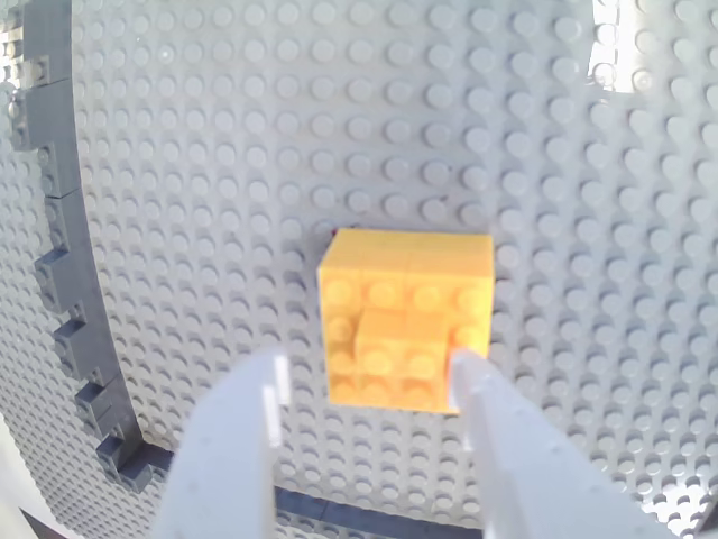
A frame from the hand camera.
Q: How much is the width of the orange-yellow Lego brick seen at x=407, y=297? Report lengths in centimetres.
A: around 3.2 centimetres
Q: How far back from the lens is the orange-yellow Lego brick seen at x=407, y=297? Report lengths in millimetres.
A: around 113 millimetres
